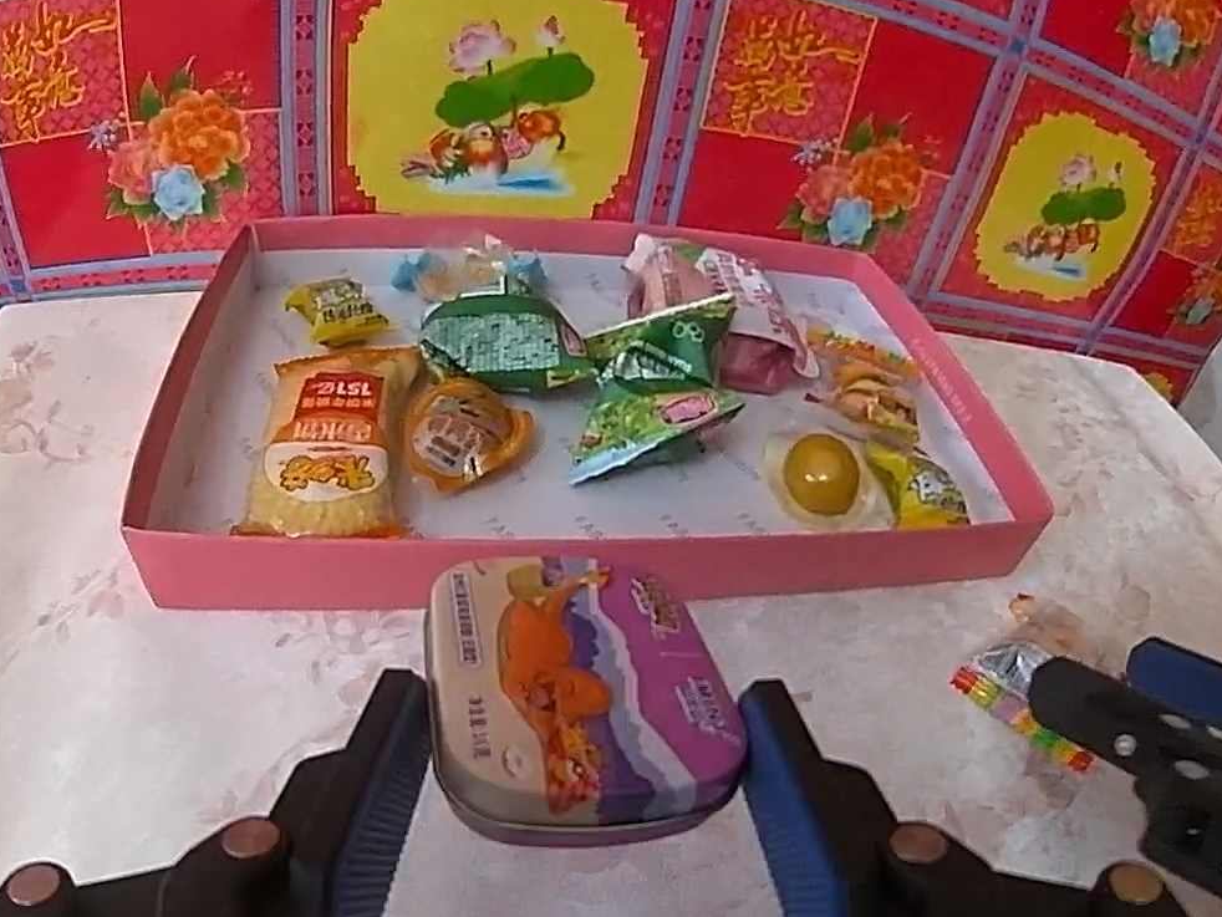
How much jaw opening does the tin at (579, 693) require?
0.046 m
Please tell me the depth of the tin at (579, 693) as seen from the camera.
0.112 m
